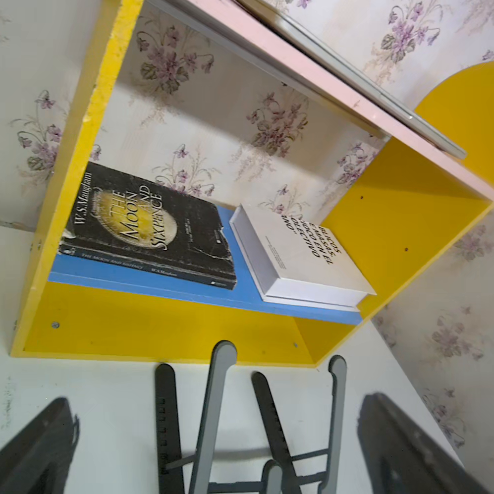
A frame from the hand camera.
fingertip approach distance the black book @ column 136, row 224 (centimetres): 30.5
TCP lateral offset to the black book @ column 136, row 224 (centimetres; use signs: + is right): -10.5
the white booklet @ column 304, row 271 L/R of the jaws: right
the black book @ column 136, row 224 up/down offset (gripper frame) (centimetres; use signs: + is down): 10.1
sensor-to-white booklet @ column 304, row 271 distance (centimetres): 48.5
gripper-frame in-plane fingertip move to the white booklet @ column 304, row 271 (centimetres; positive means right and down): [12.1, 19.2]
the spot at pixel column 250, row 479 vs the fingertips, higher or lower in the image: lower
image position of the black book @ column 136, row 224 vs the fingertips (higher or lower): higher
